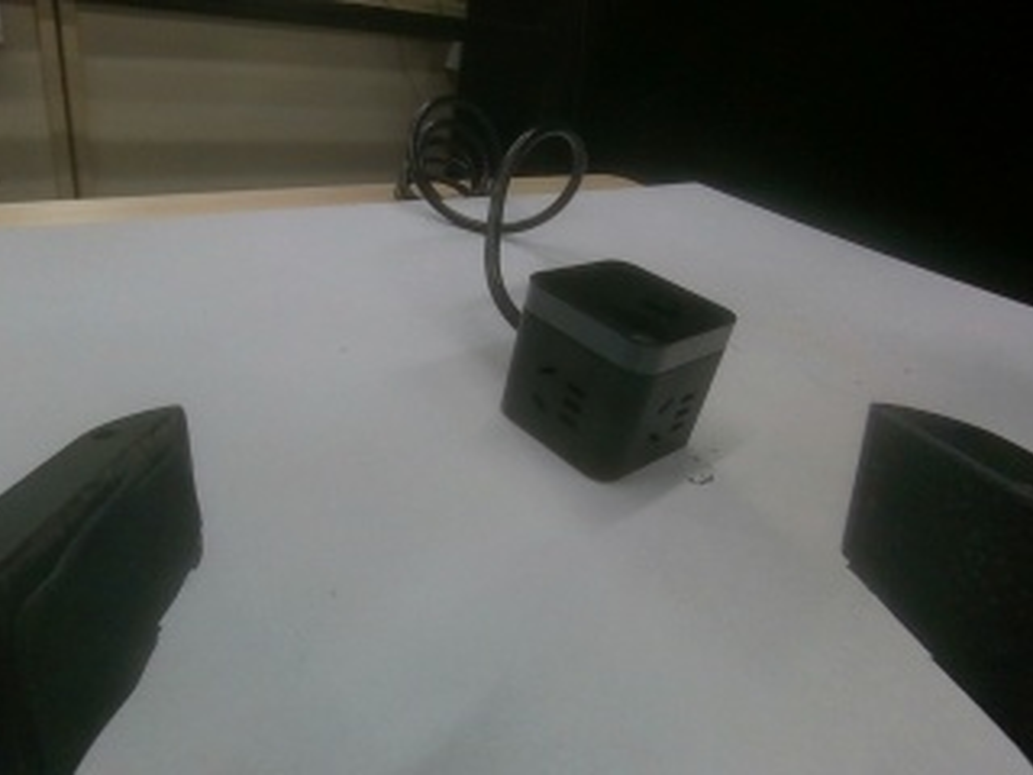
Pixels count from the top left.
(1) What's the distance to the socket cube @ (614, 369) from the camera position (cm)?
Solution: 22.8 centimetres
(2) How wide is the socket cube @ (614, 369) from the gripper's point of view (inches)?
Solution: 2.8 inches
